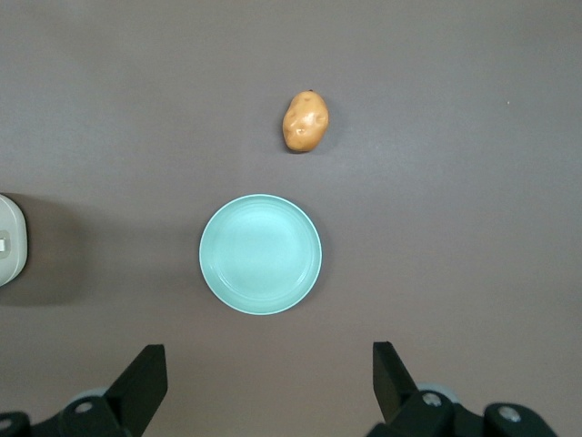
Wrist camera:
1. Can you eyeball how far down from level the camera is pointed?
85 degrees
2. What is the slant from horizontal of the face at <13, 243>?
89 degrees
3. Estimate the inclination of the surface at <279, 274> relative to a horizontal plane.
1 degree
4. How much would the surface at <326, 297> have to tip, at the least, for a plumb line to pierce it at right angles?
0 degrees
